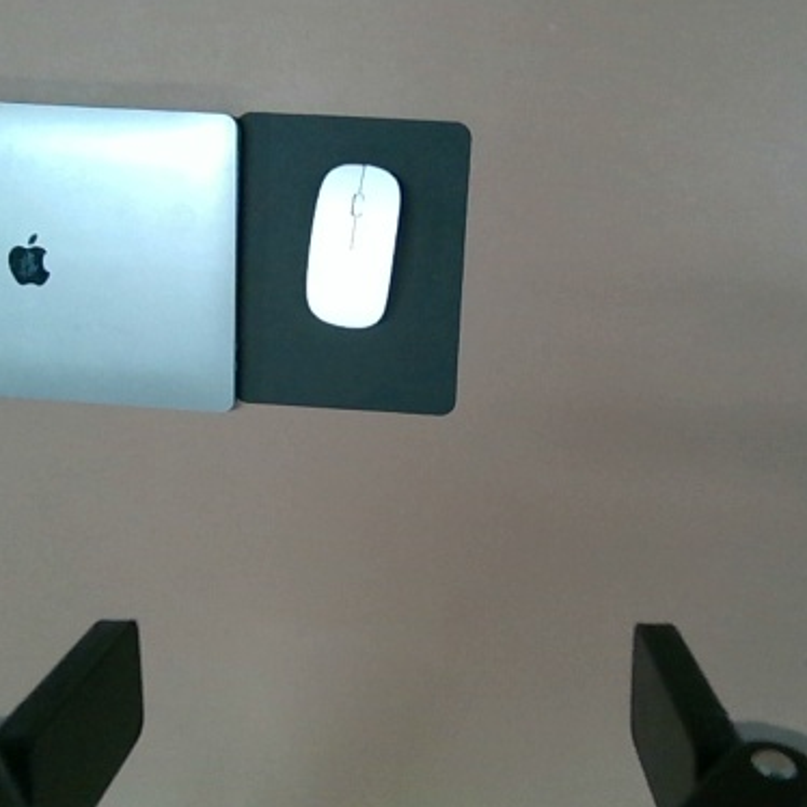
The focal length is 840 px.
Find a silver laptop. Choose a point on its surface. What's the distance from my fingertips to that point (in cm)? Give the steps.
Where the fingertips would meet: pixel (385, 666), depth ≈ 16.4 cm
Silver laptop: pixel (26, 253), depth ≈ 59.5 cm
Ahead = object depth - fingertip depth = 59.5 - 16.4 = 43.1 cm
Right of the fingertips ≈ -28.4 cm
Down from the fingertips ≈ -13.1 cm
Total distance = √(ahead² + right² + down²) = √(43.1² + (-28.4)² + (-13.1)²) = 53.3 cm
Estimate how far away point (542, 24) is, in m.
0.561
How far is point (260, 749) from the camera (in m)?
0.676
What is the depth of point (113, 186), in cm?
58.3
